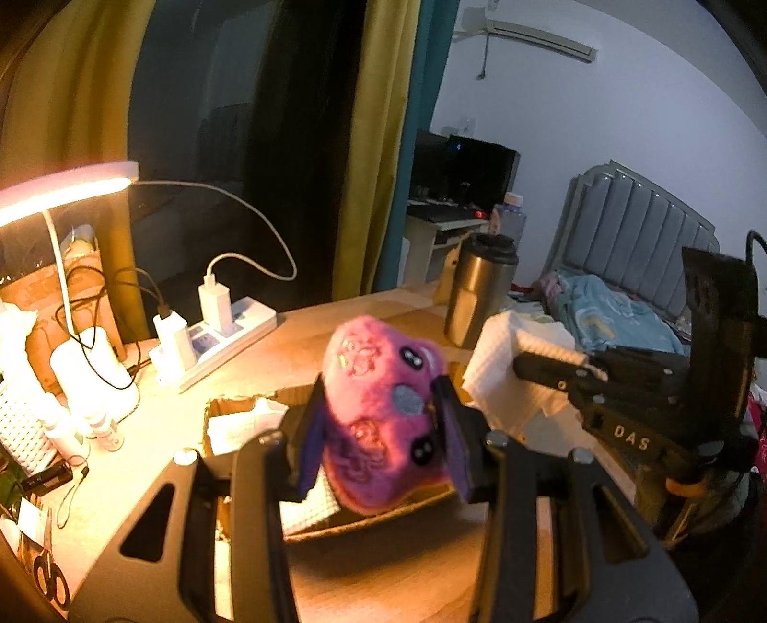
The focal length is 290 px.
(1) For a 0.05m opening, is the pink plush toy narrow enough?
(a) Yes (b) No
Solution: a
(2) Compare the depth of the cloth located at (600, 317) and the pink plush toy; which is closer to the camera?
(a) the pink plush toy (b) the cloth
Solution: a
(3) In the actual world, the cloth located at (600, 317) is how far from the pink plush toy located at (382, 451)?
(a) 2.319m (b) 1.507m
Solution: b
